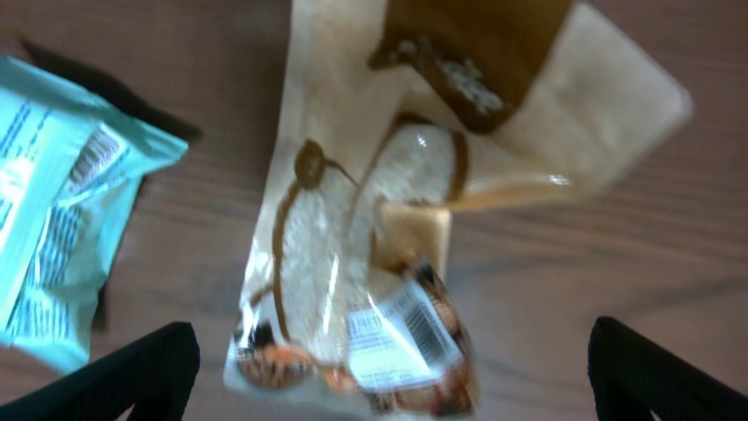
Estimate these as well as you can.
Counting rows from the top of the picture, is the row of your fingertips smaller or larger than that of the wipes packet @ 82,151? larger
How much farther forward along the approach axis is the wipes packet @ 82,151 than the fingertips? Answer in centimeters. around 7.5 centimeters
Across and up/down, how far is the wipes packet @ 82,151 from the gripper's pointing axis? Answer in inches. left: 4.6 inches / up: 1.1 inches
